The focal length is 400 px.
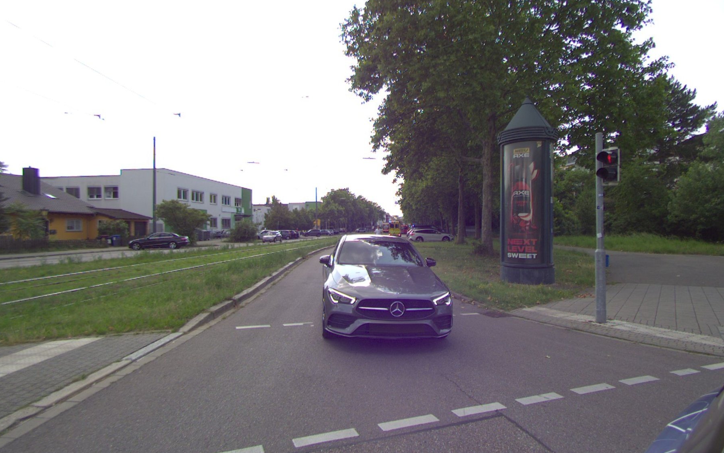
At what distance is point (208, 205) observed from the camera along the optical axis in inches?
2519

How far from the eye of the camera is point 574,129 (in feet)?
57.7

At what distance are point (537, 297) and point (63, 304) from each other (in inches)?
382

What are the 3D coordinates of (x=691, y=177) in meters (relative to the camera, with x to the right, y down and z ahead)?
(23.37, -3.36, 28.53)

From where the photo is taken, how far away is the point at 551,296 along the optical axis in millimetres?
9200

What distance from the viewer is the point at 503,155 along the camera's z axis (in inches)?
479

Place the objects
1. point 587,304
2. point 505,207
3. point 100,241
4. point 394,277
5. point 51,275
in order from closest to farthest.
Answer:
point 394,277 < point 587,304 < point 505,207 < point 51,275 < point 100,241

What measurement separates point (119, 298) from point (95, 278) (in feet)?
17.3

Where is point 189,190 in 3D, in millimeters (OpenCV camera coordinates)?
(-25256, -5032, 58448)

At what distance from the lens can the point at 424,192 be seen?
40516mm

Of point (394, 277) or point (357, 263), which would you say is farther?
point (357, 263)

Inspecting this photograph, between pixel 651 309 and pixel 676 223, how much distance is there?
30.3 meters

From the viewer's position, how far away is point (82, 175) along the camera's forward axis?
176 ft

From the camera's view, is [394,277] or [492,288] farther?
[492,288]

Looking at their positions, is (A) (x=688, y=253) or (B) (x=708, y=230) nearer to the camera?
(A) (x=688, y=253)

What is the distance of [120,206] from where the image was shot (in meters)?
53.0

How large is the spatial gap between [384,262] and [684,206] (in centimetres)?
3224

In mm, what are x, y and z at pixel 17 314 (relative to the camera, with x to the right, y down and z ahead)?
(-5897, 1452, 6818)

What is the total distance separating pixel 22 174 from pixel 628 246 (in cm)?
5358

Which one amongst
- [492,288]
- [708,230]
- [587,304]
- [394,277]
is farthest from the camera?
[708,230]

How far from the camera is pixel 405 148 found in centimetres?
2339

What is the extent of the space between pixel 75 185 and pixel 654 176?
226 ft

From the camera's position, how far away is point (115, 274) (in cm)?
1352
